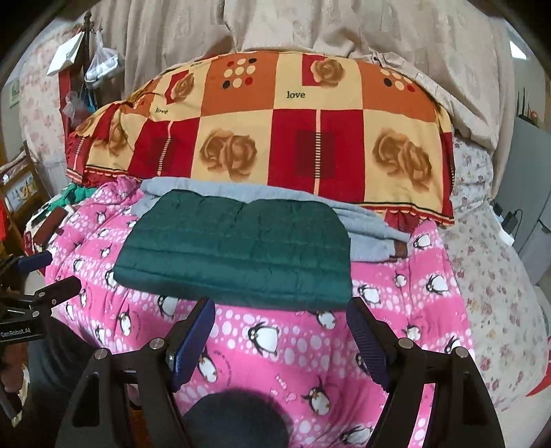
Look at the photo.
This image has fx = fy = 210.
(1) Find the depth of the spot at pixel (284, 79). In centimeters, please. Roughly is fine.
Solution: The depth is 49 cm.
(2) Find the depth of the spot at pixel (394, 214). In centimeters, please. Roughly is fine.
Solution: The depth is 49 cm.
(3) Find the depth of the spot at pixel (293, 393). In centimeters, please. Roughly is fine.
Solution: The depth is 24 cm.
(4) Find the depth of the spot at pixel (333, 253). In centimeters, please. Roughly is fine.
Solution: The depth is 34 cm.
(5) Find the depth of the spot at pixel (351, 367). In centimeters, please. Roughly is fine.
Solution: The depth is 26 cm.
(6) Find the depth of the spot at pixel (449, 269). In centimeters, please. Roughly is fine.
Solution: The depth is 33 cm.
